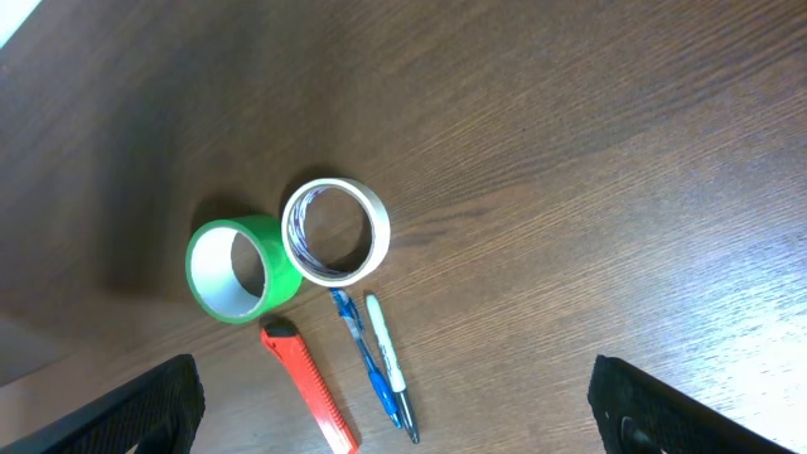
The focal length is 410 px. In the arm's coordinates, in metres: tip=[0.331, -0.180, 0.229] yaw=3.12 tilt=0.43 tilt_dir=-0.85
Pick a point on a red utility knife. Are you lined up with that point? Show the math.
Red utility knife: at (281, 339)
Going straight down, the gripper lands at: (491, 237)
Error right in the picture ≈ -0.186 m
Error up in the picture ≈ -0.104 m
Picture right, in the arm's axes = (cos(yaw), sin(yaw)) = (cos(3.12), sin(3.12)) = (-1.000, 0.022)
Picture up, in the arm's axes = (-sin(yaw), cos(yaw)) = (-0.022, -1.000)
Move = error right * picture right + error up * picture up = -0.186 * (-1.000, 0.022) + (-0.104) * (-0.022, -1.000) = (0.188, 0.100) m
New position = tip + move = (0.331, -0.180) + (0.188, 0.100) = (0.519, -0.080) m
Distance to move = sqrt(0.188^2 + 0.100^2) = 0.213 m
Lined up (within 0.02 m)? 0.213 >= 0.02, so no
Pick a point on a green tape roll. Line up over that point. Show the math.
Green tape roll: at (222, 295)
Going straight down, the gripper lands at: (491, 237)
Error right in the picture ≈ -0.238 m
Error up in the picture ≈ -0.063 m
Picture right, in the arm's axes = (cos(yaw), sin(yaw)) = (cos(3.12), sin(3.12)) = (-1.000, 0.022)
Picture up, in the arm's axes = (-sin(yaw), cos(yaw)) = (-0.022, -1.000)
Move = error right * picture right + error up * picture up = -0.238 * (-1.000, 0.022) + (-0.063) * (-0.022, -1.000) = (0.239, 0.058) m
New position = tip + move = (0.331, -0.180) + (0.239, 0.058) = (0.570, -0.122) m
Distance to move = sqrt(0.239^2 + 0.058^2) = 0.246 m
Lined up to begin with (within 0.02 m)? 0.246 >= 0.02, so no
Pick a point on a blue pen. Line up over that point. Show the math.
Blue pen: at (348, 313)
Going straight down, the gripper lands at: (491, 237)
Error right in the picture ≈ -0.120 m
Error up in the picture ≈ -0.074 m
Picture right, in the arm's axes = (cos(yaw), sin(yaw)) = (cos(3.12), sin(3.12)) = (-1.000, 0.022)
Picture up, in the arm's axes = (-sin(yaw), cos(yaw)) = (-0.022, -1.000)
Move = error right * picture right + error up * picture up = -0.120 * (-1.000, 0.022) + (-0.074) * (-0.022, -1.000) = (0.122, 0.071) m
New position = tip + move = (0.331, -0.180) + (0.122, 0.071) = (0.453, -0.109) m
Distance to move = sqrt(0.122^2 + 0.071^2) = 0.141 m
Lined up to begin with (within 0.02 m)? 0.141 >= 0.02, so no
